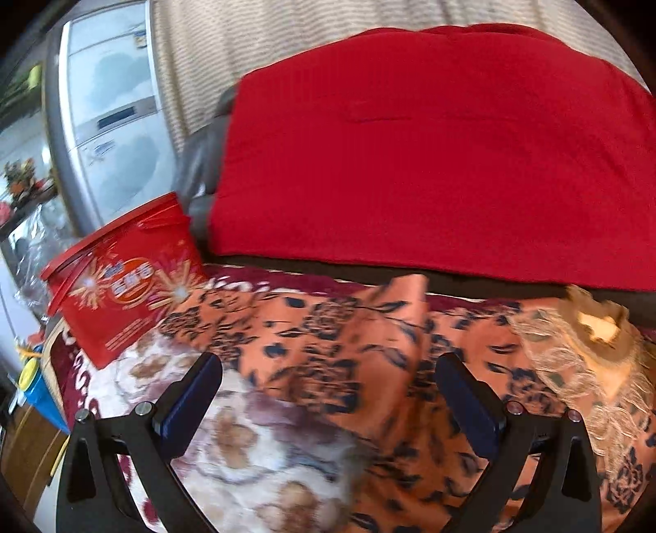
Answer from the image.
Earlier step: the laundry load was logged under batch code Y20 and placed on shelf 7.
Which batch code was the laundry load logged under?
Y20
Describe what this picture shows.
A two-jawed gripper is held over patterned fabrics on a seat, with a large plain cloth draped over the backrest and a decorated bucket to the left.
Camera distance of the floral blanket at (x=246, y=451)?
17.0 cm
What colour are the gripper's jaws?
Black
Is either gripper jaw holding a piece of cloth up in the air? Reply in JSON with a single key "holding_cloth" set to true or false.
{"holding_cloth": false}
